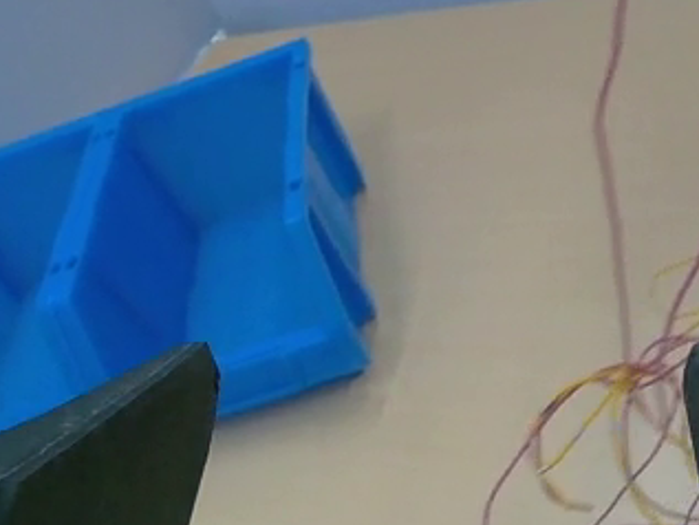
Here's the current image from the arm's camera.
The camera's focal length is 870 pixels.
- The spot at pixel (508, 270) closer than 100 cm to the lens? True or false?
- true
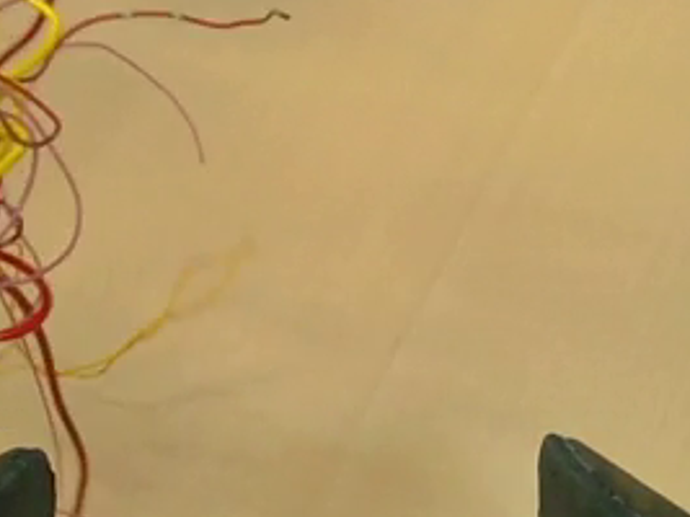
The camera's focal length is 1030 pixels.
- The spot at pixel (275, 469) closer than 70 cm to the lens? True or false?
- true
